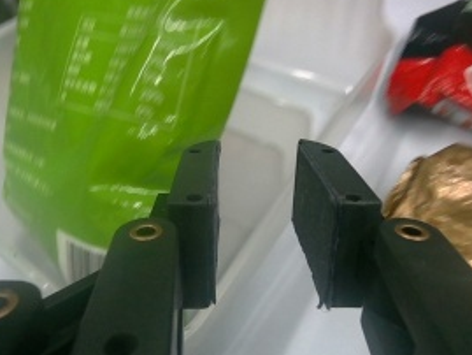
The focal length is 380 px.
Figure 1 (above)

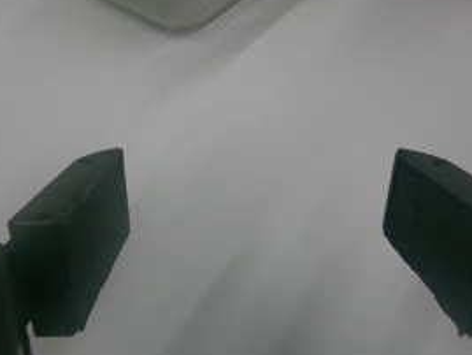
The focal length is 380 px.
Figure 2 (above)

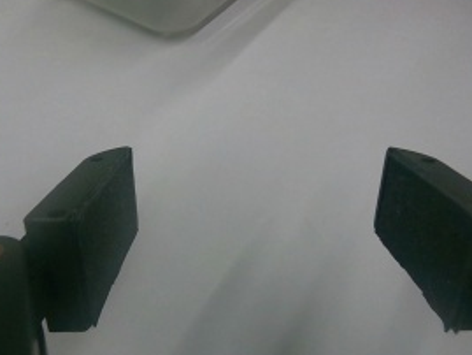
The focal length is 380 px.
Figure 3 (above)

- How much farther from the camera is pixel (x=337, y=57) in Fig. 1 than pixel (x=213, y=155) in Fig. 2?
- 136 millimetres
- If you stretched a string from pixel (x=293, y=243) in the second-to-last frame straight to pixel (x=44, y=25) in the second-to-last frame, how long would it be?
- 201 millimetres
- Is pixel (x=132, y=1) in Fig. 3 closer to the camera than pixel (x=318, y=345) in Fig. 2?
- No
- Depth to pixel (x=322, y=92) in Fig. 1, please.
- 276 millimetres
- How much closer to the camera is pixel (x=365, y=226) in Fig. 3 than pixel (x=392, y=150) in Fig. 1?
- 90 millimetres
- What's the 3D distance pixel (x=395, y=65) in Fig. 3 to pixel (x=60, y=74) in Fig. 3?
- 179 millimetres
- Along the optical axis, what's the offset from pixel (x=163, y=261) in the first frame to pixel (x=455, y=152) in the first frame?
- 121 millimetres
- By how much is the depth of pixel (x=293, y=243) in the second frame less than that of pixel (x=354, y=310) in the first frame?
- 31 millimetres
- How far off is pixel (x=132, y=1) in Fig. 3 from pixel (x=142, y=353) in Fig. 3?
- 179 millimetres
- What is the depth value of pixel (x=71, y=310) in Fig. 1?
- 68 millimetres
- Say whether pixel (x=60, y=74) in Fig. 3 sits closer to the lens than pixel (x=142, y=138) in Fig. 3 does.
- No
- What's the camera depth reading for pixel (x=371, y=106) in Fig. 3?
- 183 millimetres
